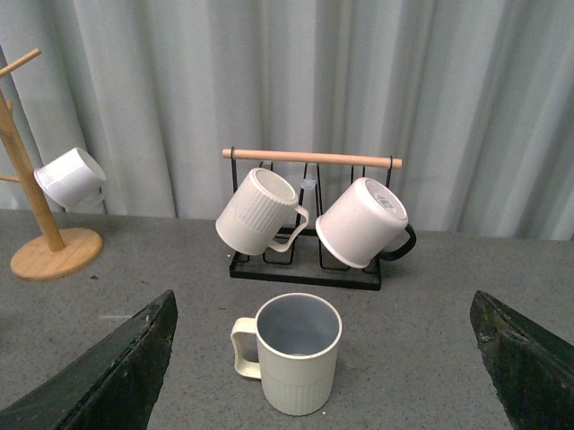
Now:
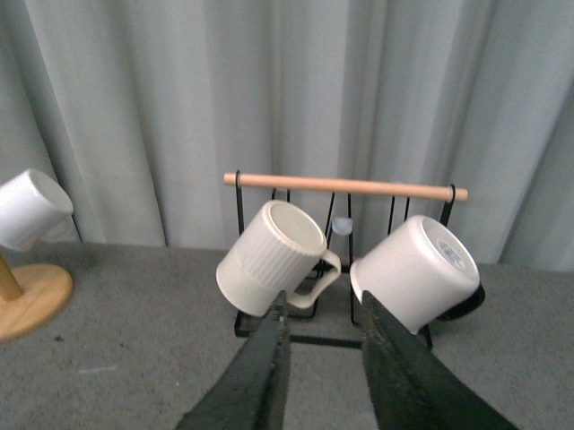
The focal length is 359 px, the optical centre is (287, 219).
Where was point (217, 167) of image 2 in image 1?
[218, 150]
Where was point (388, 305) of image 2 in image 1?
[341, 241]
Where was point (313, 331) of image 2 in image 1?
[291, 273]
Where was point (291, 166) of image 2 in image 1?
[277, 148]
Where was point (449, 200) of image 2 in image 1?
[388, 167]
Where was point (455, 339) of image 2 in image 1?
[401, 281]
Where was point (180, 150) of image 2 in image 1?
[189, 137]
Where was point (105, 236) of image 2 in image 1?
[127, 209]
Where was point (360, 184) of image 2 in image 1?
[323, 155]
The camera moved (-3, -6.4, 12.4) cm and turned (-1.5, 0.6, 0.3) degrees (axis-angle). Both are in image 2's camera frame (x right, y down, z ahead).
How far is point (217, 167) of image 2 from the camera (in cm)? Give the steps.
Match in image 1: (218, 150)
Lens distortion: small
Without the rotation = (218, 150) rotated by (1.5, -0.6, -0.3) degrees = (213, 140)
Shift in y = 140 - 167 = -27 px
Pixels from centre = 140 - 219 = -79 px
Depth = (focal length * move down - pixels from centre * move ahead) / shift = (359 * (-6.4) - (-79) * 12.4) / (-27) = (-2297.6 - (-979.6)) / (-27) = -1318 / (-27) = 48.8 cm
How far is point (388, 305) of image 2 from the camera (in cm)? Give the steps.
Match in image 1: (341, 241)
Lens distortion: small
Without the rotation = (341, 241) rotated by (1.5, -0.6, -0.3) degrees = (337, 231)
Shift in y = 231 - 305 = -74 px
Pixels from centre = 231 - 219 = 12 px
Depth = (focal length * move down - pixels from centre * move ahead) / shift = (359 * (-6.4) - 12 * 12.4) / (-74) = (-2297.6 - 148.8) / (-74) = -2446.4 / (-74) = 33.1 cm
